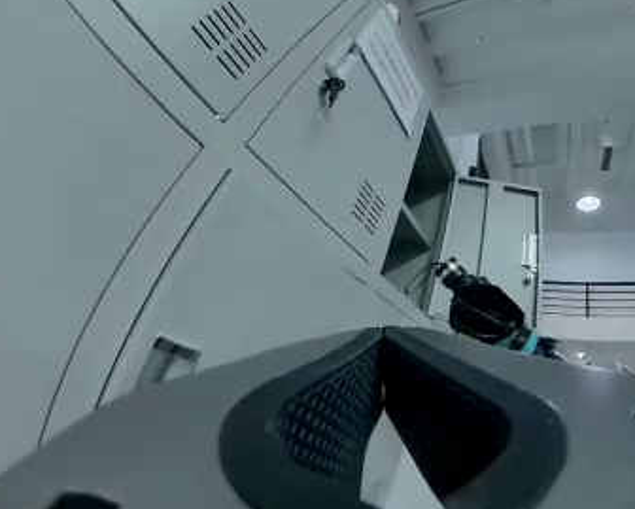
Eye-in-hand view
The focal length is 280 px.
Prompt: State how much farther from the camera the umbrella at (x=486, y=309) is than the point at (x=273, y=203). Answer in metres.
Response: 0.052

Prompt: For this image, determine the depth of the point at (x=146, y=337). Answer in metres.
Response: 0.220

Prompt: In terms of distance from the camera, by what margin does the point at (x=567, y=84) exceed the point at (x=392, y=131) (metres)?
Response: 0.477

